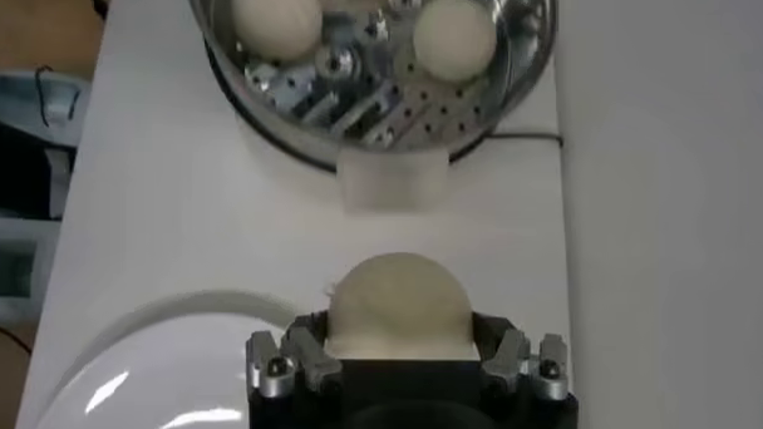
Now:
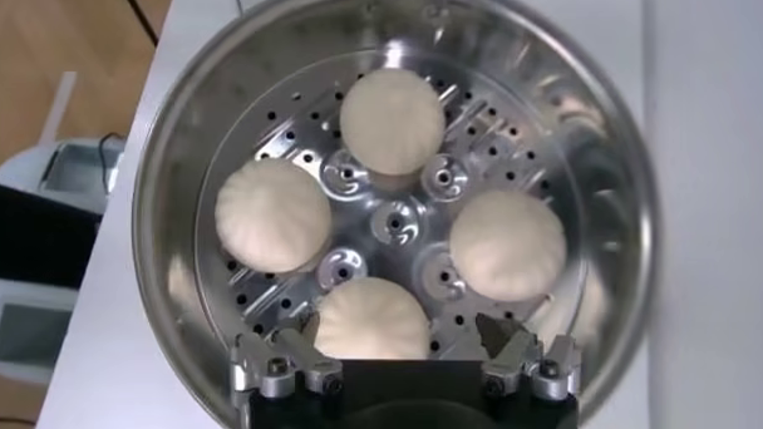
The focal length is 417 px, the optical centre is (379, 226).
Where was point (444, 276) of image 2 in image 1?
[410, 67]
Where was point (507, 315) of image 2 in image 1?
[458, 93]
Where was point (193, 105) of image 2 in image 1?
out of view
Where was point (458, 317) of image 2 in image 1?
[423, 94]
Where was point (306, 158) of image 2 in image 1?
out of view
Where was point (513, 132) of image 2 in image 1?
out of view
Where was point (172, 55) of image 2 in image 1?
out of view
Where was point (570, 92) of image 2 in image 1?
out of view
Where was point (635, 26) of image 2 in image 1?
out of view
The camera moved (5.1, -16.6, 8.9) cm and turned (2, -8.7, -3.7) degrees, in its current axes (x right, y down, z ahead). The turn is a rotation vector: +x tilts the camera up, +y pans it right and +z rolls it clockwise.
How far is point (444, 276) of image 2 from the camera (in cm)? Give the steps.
Same point in image 1: (410, 67)
Lens distortion: small
Without the rotation = (410, 67) rotated by (-2, 8.7, 3.7) degrees = (484, 84)
Shift in y = 84 - 276 = -192 px
Pixels from centre = 84 - 226 = -142 px
Depth = (focal length * move down - pixels from centre * move ahead) / shift = (417 * (-16.6) - (-142) * 8.9) / (-192) = (-6922.2 - (-1263.8)) / (-192) = -5658.4 / (-192) = 29.5 cm
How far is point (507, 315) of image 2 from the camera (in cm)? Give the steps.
Same point in image 1: (458, 93)
Lens distortion: small
Without the rotation = (458, 93) rotated by (-2, 8.7, 3.7) degrees = (533, 111)
Shift in y = 111 - 315 = -204 px
Pixels from centre = 111 - 226 = -115 px
Depth = (focal length * move down - pixels from centre * move ahead) / shift = (417 * (-16.6) - (-115) * 8.9) / (-204) = (-6922.2 - (-1023.5)) / (-204) = -5898.7 / (-204) = 28.9 cm
